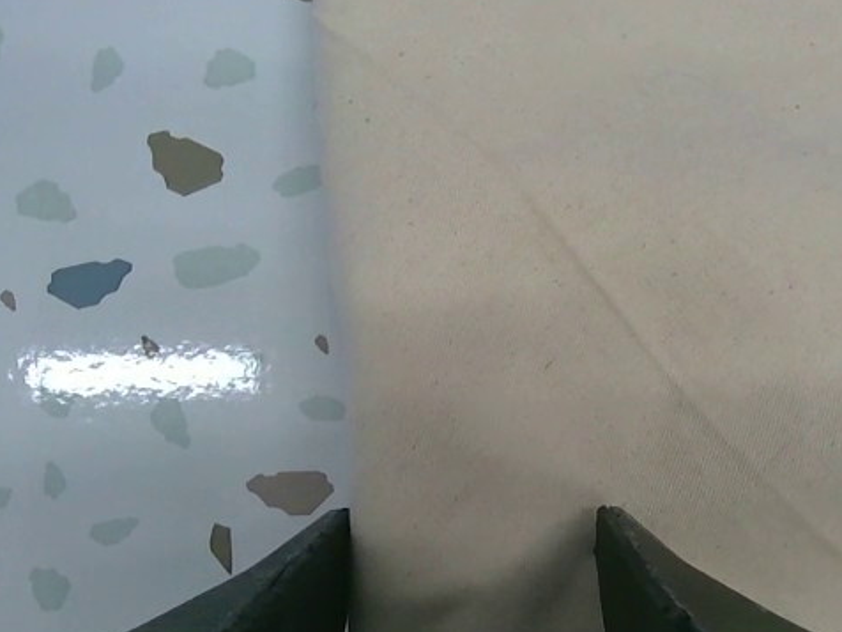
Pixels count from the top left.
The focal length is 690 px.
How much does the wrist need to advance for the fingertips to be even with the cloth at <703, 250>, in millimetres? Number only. 55
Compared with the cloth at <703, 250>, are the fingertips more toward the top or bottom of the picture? bottom
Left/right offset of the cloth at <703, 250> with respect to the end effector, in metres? 0.05 right
